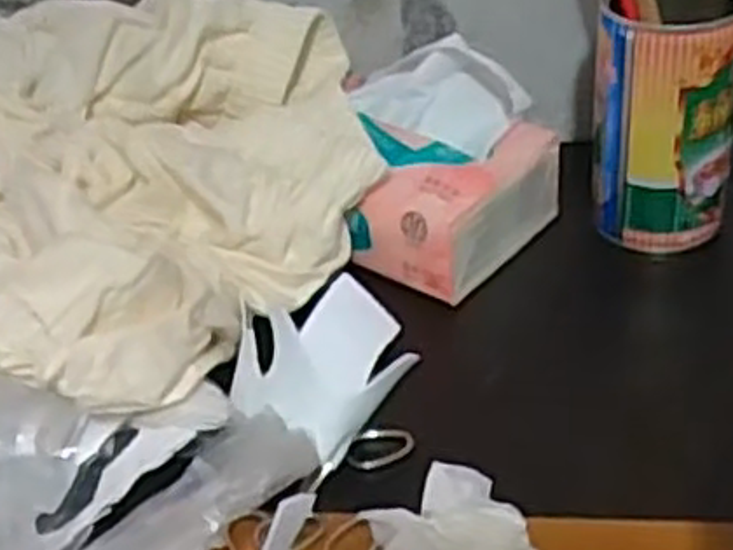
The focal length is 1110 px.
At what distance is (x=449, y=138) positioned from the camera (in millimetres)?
553

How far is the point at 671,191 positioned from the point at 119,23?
0.299 m

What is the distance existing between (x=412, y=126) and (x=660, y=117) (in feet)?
0.400

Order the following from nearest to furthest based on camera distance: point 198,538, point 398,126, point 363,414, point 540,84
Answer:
point 198,538 < point 363,414 < point 398,126 < point 540,84

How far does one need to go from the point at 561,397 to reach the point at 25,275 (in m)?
0.301

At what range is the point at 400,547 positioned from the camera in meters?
0.384

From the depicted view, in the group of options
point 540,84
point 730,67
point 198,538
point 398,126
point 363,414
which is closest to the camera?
point 198,538

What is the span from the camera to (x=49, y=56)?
59.1 cm

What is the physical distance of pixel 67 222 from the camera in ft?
1.579

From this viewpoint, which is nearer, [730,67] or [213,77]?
[730,67]

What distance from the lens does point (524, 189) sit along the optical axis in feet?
1.792

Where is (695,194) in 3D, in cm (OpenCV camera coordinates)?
(15.6, -3.8, 53.1)

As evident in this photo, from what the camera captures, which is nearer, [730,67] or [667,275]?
[730,67]

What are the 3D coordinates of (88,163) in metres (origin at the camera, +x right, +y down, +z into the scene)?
(-0.132, -0.053, 0.519)

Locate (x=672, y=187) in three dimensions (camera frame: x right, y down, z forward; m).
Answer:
(0.145, -0.041, 0.527)

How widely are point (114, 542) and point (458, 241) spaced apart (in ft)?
0.784

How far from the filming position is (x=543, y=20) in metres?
0.601

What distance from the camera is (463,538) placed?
0.399 m

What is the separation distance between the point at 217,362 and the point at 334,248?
0.261 ft

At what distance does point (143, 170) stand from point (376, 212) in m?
0.113

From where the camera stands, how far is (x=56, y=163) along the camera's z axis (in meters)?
0.522

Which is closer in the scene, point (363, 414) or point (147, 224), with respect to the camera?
point (363, 414)

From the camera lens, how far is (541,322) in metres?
0.584
